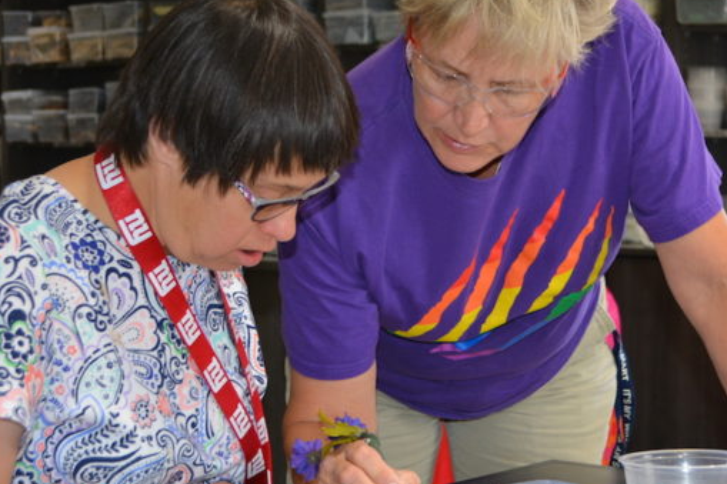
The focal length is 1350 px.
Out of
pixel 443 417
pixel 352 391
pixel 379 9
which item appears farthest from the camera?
pixel 379 9

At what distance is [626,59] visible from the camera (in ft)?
5.94

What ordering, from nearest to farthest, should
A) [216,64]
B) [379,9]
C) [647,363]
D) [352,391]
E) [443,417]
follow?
[216,64] → [352,391] → [443,417] → [647,363] → [379,9]

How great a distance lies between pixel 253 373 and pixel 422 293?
0.83ft

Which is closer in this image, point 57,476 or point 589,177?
point 57,476

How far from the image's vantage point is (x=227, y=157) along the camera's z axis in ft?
4.66

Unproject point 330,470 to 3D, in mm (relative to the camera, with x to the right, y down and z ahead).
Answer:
(-36, 254, 1513)

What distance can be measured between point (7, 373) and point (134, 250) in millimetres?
226

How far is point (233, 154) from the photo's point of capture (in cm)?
142

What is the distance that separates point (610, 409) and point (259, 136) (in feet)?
3.32

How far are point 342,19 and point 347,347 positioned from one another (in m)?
3.83

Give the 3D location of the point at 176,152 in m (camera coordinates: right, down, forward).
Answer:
(-0.20, -0.10, 1.45)

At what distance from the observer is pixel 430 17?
1594 millimetres

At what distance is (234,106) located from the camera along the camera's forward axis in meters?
1.41

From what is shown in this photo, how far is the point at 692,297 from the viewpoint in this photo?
6.15 feet

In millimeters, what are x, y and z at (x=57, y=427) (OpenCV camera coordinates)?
(-320, 194, 1443)

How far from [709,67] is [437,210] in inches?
122

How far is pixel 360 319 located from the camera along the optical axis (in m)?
1.74

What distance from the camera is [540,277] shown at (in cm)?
187

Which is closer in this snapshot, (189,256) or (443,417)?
(189,256)

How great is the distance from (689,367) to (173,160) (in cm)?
312

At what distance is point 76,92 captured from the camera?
21.1 feet
